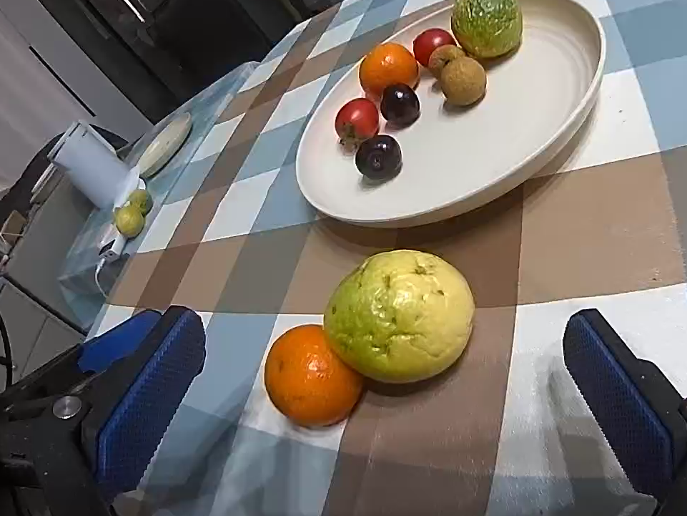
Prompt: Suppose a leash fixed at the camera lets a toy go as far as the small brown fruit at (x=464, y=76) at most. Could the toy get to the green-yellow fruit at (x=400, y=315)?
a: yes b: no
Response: a

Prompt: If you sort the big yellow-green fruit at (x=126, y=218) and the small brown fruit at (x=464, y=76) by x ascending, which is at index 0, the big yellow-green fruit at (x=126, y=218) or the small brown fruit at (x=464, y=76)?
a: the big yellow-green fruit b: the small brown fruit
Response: a

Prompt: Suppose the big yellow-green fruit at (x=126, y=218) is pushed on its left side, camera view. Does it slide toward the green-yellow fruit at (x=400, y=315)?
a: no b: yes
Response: b

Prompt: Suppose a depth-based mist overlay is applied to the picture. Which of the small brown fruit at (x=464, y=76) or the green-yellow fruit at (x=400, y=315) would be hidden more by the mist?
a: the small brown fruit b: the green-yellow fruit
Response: a

